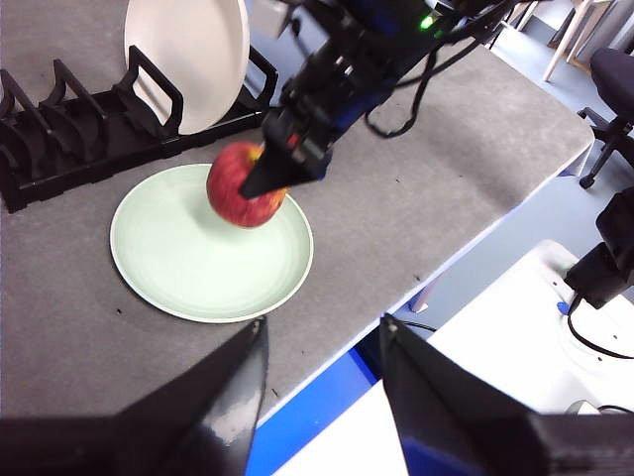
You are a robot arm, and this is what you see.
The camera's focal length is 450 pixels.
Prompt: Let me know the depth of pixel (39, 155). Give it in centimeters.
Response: Approximately 46.4 centimeters.

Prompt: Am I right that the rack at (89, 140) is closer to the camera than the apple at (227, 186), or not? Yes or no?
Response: no

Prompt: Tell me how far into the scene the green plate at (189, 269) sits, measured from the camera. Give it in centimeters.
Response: Maybe 44.8 centimeters.

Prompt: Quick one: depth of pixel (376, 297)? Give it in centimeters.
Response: That's 49.6 centimeters.

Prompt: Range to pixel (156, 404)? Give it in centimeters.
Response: Approximately 8.3 centimeters.

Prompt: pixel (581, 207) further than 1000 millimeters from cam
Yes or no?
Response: yes

